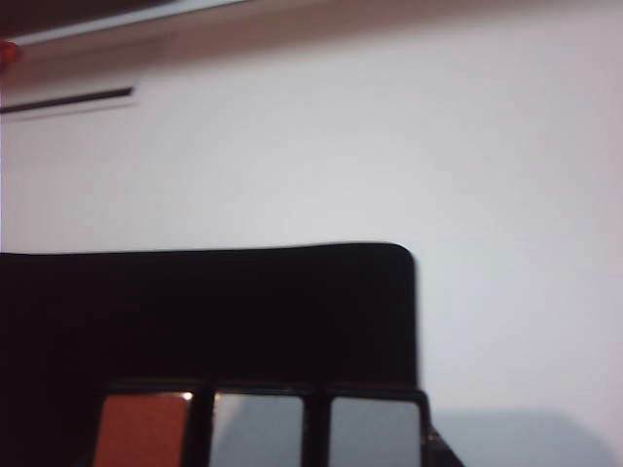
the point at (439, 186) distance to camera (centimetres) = 27
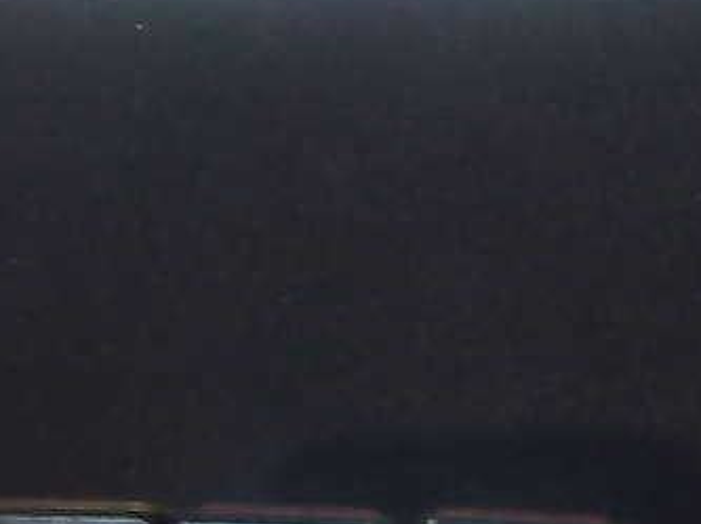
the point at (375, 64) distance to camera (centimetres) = 20
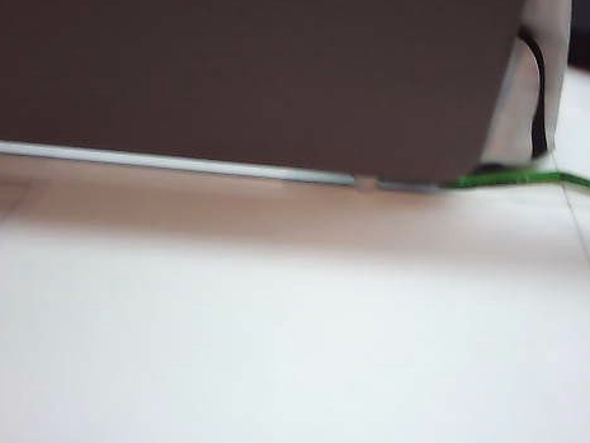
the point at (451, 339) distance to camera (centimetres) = 43
